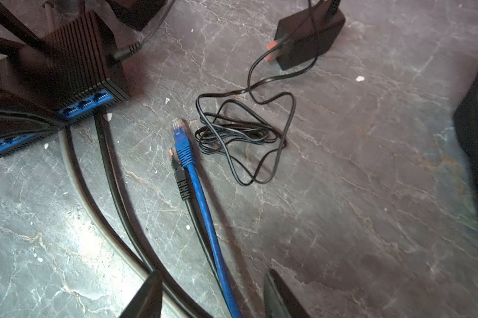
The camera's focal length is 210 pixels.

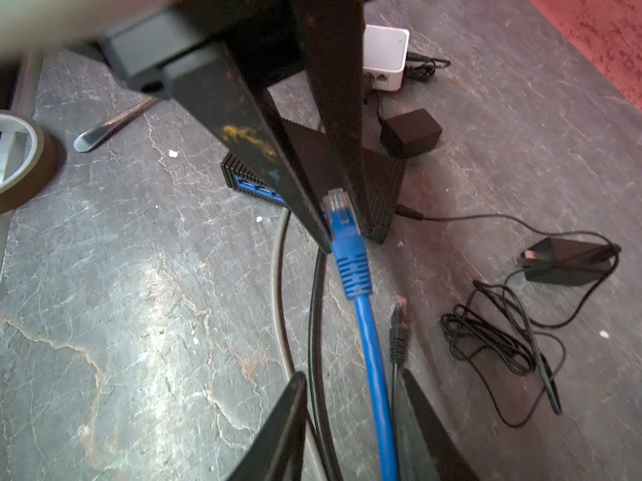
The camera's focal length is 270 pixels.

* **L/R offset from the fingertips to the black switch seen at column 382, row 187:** right 3.2cm
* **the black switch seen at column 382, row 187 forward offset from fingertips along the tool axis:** 15.2cm
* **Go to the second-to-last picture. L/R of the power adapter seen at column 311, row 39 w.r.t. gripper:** right
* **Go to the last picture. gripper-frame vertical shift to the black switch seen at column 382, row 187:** up 1.9cm
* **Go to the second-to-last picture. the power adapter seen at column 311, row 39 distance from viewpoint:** 17.7cm
